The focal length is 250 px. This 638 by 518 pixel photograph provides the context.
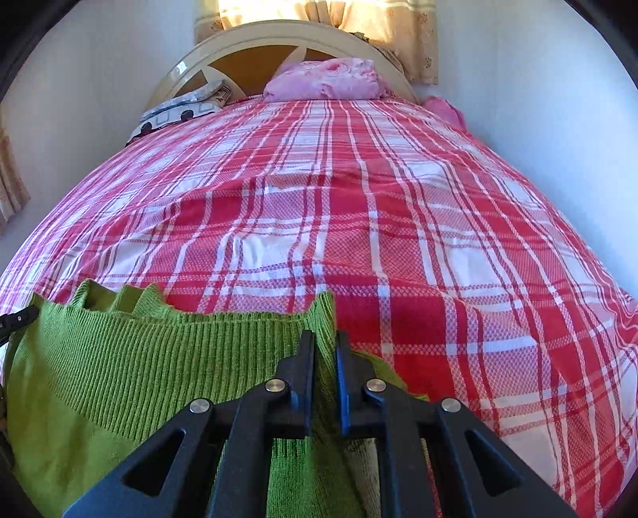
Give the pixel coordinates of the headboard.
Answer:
(255,48)

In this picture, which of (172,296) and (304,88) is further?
(304,88)

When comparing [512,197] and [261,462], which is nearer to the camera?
[261,462]

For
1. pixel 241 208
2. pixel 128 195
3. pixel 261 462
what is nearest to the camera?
pixel 261 462

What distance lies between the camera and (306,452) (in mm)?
82

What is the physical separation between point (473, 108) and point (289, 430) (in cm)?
192.6

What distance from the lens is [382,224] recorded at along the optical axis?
0.193m

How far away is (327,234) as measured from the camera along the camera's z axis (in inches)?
7.41

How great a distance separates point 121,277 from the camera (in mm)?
181

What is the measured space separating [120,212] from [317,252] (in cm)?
34.1

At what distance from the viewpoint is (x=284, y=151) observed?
35.8 centimetres

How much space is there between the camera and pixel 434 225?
198 millimetres

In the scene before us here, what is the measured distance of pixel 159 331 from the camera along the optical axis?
128 millimetres

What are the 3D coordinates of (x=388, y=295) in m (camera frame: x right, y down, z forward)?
(0.040, 0.014, 0.143)

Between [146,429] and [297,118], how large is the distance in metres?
0.666

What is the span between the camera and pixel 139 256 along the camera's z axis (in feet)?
0.654

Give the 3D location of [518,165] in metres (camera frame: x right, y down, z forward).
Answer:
(1.278, -0.705, 1.088)

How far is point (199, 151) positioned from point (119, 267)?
34.9 cm
